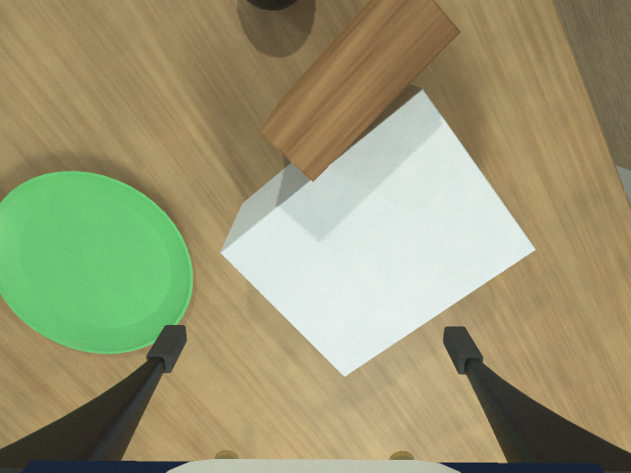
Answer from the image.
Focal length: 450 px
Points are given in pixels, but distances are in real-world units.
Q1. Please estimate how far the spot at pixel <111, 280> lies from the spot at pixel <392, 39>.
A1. 26 cm

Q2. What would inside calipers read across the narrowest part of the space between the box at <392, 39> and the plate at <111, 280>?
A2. 10 cm

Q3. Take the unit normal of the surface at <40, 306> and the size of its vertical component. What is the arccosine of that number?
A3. 22°

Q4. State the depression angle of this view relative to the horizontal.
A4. 68°

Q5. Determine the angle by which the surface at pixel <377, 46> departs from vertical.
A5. 90°

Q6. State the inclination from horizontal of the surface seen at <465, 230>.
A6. 0°

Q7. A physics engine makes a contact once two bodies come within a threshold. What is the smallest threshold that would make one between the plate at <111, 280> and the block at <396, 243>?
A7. 4 cm

